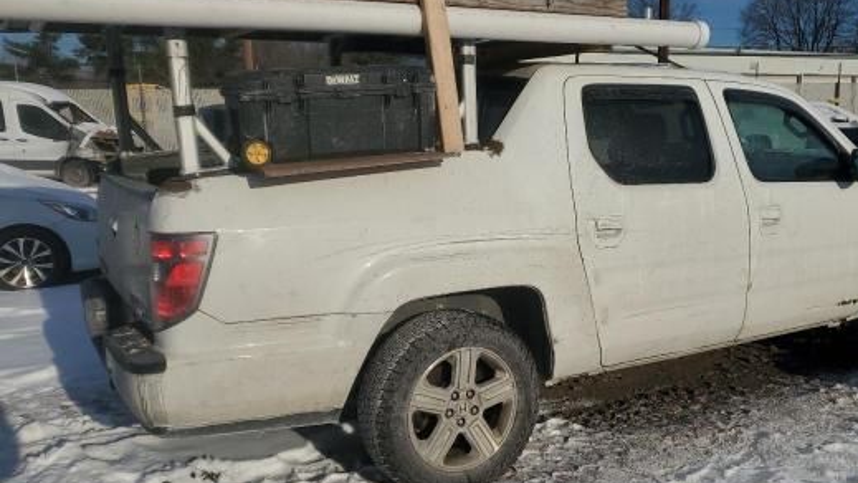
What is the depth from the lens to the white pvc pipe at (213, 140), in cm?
327.9
